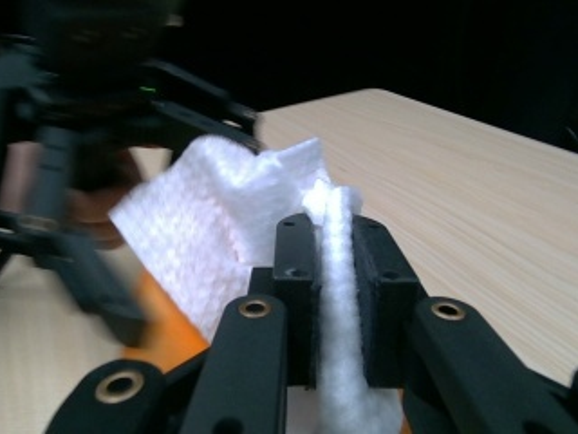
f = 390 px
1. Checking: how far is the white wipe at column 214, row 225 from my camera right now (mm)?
The camera is 113 millimetres from the white wipe at column 214, row 225.
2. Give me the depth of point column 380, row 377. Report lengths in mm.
It's 75 millimetres away.
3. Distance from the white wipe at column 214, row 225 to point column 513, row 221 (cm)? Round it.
approx 33 centimetres
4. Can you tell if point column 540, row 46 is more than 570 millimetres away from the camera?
yep
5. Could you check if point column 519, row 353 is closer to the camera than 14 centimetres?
nope
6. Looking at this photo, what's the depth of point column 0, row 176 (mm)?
It's roughly 150 millimetres from the lens.
